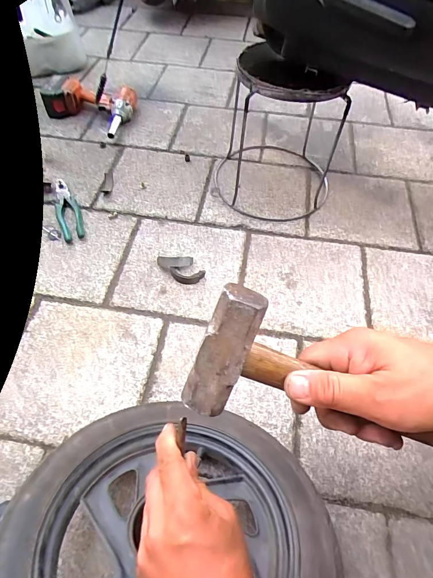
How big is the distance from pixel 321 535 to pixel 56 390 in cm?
43.1

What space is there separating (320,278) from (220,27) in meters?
1.133

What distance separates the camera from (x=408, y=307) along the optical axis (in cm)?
69.0

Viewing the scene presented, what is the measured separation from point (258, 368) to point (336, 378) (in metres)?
0.060

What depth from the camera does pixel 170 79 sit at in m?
1.130

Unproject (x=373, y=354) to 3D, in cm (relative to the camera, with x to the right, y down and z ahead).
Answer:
(11.8, 4.9, 26.4)

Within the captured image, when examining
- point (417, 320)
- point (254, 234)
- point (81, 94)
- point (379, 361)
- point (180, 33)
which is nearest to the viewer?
point (379, 361)

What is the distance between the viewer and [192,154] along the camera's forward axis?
924 mm

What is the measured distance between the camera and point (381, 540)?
0.469 meters

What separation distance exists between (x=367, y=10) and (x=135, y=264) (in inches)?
21.92

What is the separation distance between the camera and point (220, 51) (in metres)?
1.245

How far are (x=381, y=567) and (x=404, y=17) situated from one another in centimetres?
72.8

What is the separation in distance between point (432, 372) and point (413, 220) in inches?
26.57

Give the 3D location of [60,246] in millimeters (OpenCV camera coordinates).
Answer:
(-329, -89, 737)

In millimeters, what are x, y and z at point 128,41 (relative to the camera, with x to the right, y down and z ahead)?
(-306, -859, 1220)

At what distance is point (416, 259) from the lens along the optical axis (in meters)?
0.753

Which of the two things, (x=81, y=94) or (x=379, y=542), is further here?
(x=81, y=94)

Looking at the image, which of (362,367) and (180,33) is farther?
(180,33)

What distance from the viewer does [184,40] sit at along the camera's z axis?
1246 mm

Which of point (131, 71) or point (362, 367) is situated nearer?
point (362, 367)

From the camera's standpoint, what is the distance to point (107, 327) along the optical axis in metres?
0.640

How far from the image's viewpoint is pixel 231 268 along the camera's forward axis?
28.86 inches

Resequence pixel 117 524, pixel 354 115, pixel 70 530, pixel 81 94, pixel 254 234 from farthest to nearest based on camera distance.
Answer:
pixel 354 115, pixel 81 94, pixel 254 234, pixel 70 530, pixel 117 524
